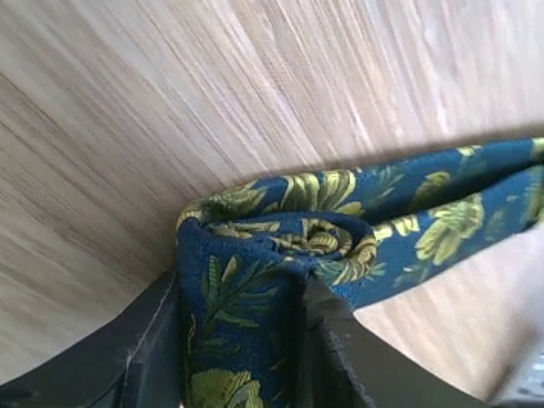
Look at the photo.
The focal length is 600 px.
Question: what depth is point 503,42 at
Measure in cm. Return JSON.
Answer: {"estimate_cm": 24}

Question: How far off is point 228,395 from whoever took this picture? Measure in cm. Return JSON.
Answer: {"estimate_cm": 13}

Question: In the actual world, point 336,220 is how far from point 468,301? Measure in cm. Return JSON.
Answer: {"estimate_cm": 18}

